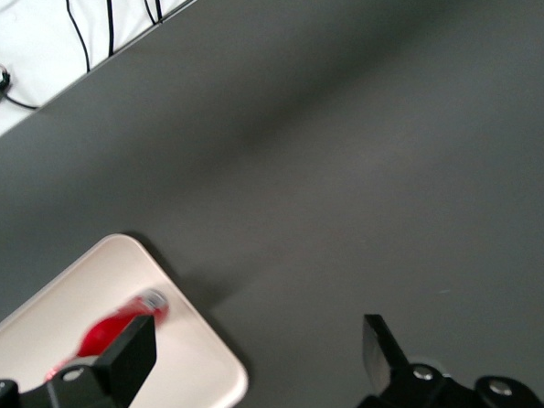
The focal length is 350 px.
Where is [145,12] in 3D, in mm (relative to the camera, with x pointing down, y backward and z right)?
(-246, -449, -162)

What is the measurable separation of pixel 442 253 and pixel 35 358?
1.783ft

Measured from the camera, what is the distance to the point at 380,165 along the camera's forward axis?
0.449 meters

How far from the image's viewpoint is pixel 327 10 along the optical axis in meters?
0.446

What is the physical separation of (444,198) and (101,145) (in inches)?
17.61

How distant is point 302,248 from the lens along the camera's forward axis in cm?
45.3

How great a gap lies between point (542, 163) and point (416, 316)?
258 millimetres

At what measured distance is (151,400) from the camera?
0.457 m

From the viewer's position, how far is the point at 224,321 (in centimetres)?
45.6

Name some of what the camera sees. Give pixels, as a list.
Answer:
- bottle (113, 327)

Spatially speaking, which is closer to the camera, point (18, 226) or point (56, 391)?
point (56, 391)

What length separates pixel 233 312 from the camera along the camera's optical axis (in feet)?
1.494

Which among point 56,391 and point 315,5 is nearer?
point 56,391

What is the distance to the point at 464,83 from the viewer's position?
1.461 feet

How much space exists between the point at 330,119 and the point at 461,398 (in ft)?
1.284

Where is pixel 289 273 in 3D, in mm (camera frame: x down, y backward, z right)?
(90, -453, 22)

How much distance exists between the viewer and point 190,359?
1.495 feet
